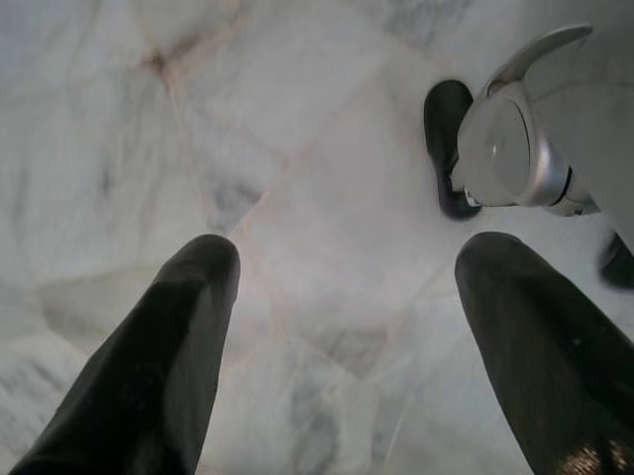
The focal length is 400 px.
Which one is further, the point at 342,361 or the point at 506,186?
the point at 342,361

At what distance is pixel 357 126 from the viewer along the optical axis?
1.886 feet

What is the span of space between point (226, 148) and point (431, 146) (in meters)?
0.30

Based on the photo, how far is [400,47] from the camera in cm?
54.7

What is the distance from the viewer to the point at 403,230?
1.942 ft

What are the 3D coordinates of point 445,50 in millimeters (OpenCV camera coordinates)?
(168, -249, 539)

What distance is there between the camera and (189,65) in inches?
23.12

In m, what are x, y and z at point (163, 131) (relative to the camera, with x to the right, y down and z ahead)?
(-0.245, -0.160, 0.615)

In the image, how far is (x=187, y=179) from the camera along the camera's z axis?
62.4cm

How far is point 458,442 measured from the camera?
647 millimetres

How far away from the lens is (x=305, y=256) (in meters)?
0.62

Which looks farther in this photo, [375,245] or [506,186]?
[375,245]

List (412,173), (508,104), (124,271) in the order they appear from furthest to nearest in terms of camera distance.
(124,271), (412,173), (508,104)

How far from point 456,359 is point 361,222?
0.27m

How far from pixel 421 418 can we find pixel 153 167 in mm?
597

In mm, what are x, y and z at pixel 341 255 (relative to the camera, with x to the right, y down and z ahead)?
(31, 33, 612)

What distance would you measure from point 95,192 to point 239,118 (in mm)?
279

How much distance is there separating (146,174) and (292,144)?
0.803ft

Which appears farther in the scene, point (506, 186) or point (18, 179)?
point (18, 179)

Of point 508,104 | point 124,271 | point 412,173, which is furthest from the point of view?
point 124,271

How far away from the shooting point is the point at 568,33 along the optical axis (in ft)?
0.70

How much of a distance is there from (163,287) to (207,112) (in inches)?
22.76

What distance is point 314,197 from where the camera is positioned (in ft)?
1.97
